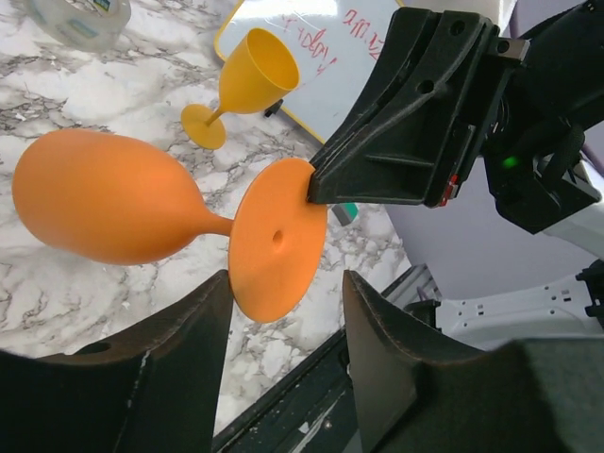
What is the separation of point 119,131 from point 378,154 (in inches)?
15.17

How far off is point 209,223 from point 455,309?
0.460m

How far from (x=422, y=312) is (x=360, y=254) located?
0.641 ft

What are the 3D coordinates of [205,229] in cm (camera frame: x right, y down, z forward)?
(-5.1, -0.1, 18.8)

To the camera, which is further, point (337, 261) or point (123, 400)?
point (337, 261)

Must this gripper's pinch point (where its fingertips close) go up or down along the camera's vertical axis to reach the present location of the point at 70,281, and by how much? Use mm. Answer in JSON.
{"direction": "down", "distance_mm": 31}

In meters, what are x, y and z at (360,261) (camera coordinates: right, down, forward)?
(0.110, 0.061, 0.730)

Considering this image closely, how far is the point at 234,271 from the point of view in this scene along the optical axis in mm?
142

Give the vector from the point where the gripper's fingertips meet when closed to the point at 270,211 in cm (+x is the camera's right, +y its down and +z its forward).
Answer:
(-0.8, -2.7, 0.6)

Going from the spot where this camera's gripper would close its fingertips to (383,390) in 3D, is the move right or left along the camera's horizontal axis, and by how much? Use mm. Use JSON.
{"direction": "right", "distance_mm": 22}

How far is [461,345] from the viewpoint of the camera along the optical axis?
0.074 m

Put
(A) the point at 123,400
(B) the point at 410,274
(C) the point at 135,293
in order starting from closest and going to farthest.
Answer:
(A) the point at 123,400, (C) the point at 135,293, (B) the point at 410,274

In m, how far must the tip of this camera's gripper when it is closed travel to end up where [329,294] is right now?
0.495

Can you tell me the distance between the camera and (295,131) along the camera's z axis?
719 mm

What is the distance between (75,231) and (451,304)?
50.3 cm

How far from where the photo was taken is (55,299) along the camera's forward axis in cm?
35.1

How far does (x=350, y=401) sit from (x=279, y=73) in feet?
1.628

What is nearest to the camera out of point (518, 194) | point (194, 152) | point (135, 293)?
point (518, 194)

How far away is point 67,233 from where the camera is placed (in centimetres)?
19.9

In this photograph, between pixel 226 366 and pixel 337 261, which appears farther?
pixel 337 261

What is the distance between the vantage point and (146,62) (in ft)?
1.704

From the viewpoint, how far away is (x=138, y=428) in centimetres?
6.3

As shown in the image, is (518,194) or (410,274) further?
(410,274)

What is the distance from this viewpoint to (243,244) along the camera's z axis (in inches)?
5.70

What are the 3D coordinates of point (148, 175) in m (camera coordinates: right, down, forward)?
(-0.079, -0.028, 0.187)

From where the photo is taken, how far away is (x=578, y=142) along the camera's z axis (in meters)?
0.258

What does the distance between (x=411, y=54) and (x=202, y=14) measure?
22.64 inches
